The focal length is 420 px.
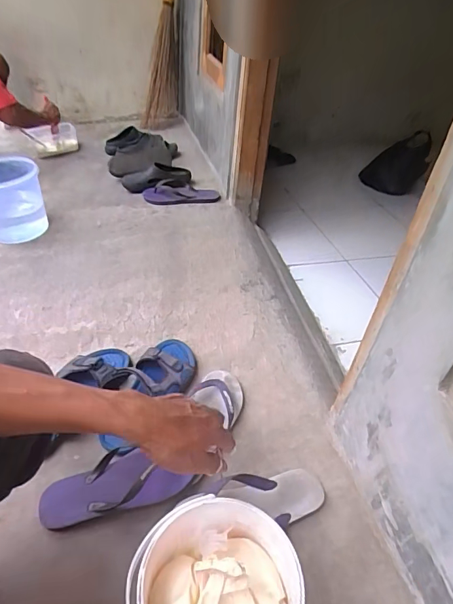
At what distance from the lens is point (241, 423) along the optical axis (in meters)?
0.824

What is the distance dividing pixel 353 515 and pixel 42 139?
180.4 centimetres

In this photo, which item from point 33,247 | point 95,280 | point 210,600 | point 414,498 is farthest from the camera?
point 33,247

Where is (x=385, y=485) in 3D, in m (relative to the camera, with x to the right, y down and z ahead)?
(0.246, 0.283, 0.649)

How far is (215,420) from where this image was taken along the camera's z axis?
0.460 m

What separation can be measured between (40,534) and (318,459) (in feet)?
1.560

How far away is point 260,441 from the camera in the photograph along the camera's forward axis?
0.793 meters

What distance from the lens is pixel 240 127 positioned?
134.7 cm

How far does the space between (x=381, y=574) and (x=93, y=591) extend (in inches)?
16.71

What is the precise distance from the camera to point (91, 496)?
690 mm

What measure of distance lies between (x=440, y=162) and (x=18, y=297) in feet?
3.288

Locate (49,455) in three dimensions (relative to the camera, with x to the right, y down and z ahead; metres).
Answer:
(-0.324, 0.281, 0.770)

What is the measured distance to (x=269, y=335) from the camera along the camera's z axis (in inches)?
39.28

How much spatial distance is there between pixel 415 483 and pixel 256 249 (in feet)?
2.741

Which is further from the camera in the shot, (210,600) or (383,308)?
(383,308)

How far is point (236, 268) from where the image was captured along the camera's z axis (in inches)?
47.08

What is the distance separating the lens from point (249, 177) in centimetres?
142.7

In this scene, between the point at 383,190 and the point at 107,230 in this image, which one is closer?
the point at 107,230

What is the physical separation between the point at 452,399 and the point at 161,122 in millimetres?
2088

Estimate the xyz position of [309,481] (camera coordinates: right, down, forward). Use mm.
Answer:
(140, 304, 711)

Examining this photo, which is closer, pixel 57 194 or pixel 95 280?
pixel 95 280

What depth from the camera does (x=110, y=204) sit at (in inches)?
59.57

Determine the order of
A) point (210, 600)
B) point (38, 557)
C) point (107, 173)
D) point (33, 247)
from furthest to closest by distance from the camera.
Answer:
point (107, 173)
point (33, 247)
point (38, 557)
point (210, 600)
